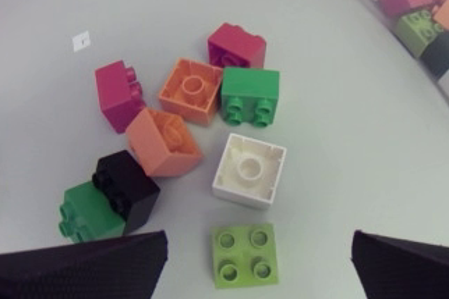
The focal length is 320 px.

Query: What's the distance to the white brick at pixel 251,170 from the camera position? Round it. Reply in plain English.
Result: I'd say 17 centimeters.
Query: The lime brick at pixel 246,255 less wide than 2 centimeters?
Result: no
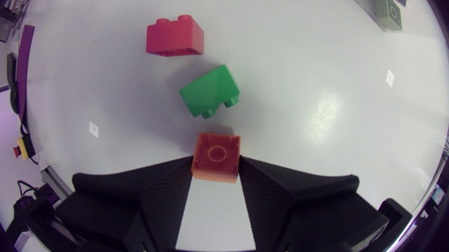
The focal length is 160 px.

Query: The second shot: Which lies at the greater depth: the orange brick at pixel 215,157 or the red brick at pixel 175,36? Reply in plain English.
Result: The more distant is the orange brick.
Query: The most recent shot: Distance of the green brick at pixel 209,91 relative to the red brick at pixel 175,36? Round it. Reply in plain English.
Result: Around 4 centimeters, point to point.
